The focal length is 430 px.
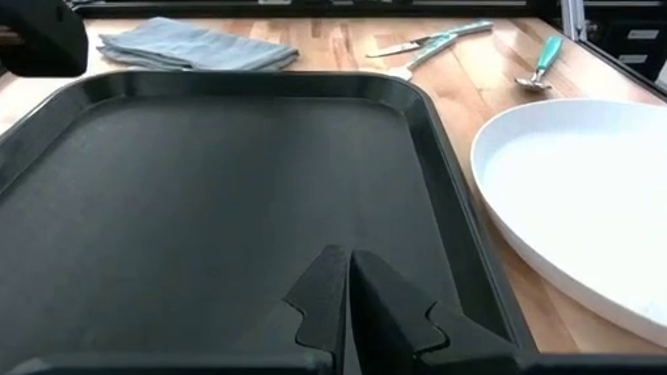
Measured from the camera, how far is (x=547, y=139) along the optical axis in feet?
1.156

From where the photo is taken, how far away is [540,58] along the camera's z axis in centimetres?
50.9

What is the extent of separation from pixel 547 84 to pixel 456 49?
132 millimetres

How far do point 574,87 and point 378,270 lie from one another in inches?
18.36

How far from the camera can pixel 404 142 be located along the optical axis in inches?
14.14

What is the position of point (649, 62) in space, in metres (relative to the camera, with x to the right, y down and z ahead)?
(0.516, -0.205, 0.720)

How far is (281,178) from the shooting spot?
30.9 centimetres

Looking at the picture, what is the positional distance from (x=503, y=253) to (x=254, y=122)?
230 millimetres

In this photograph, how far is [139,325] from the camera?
200 mm

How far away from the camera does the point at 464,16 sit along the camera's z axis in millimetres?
663

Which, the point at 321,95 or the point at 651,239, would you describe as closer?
the point at 651,239

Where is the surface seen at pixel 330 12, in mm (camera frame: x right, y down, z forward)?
(-5, -266, 645)

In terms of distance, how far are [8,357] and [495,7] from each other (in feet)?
2.349

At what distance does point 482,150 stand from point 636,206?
10.2cm

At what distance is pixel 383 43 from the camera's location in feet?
1.826

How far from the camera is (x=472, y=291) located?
22.1cm

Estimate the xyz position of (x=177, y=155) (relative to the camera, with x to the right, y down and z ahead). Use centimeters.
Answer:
(-12.3, -2.5, 32.7)

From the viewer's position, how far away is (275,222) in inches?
10.57

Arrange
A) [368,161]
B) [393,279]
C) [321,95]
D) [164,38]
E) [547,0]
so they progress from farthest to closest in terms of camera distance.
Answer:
[547,0], [164,38], [321,95], [368,161], [393,279]

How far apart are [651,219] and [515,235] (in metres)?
0.102

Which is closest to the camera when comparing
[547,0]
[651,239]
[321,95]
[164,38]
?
[651,239]

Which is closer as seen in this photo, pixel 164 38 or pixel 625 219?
pixel 625 219
